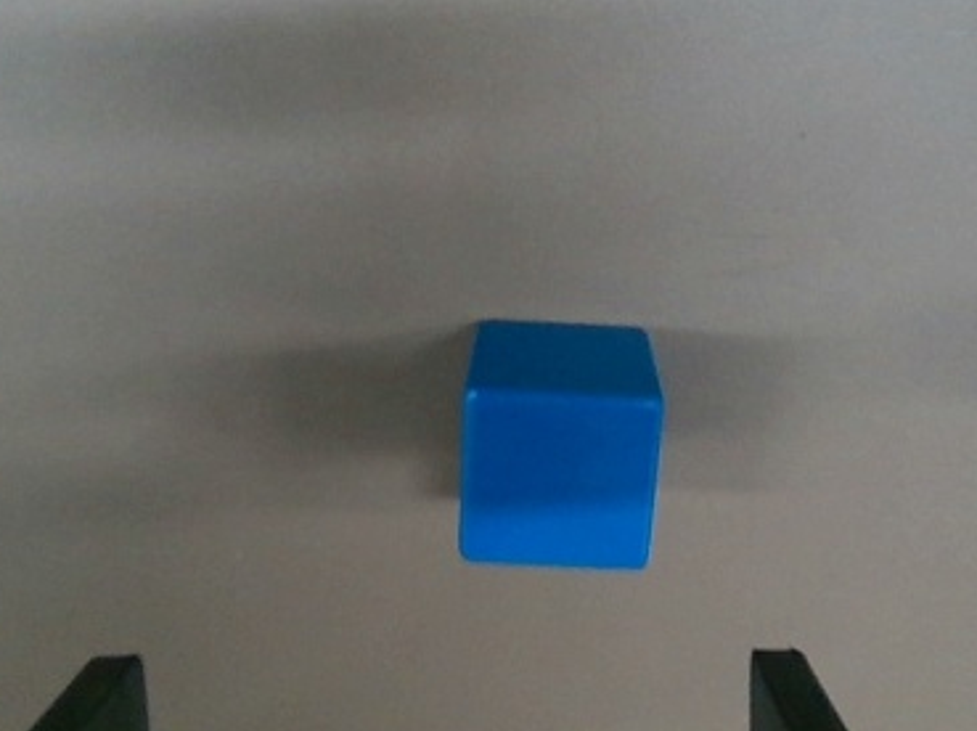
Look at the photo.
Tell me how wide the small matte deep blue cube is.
Roughly 0.048 m
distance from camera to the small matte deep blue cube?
Roughly 0.255 m
